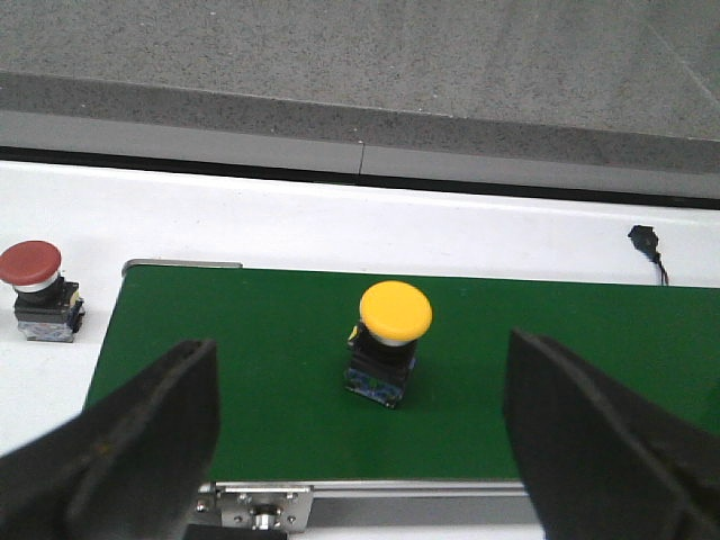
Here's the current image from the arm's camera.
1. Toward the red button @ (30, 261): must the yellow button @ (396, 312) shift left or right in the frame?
Left.
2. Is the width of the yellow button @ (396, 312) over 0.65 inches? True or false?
True.
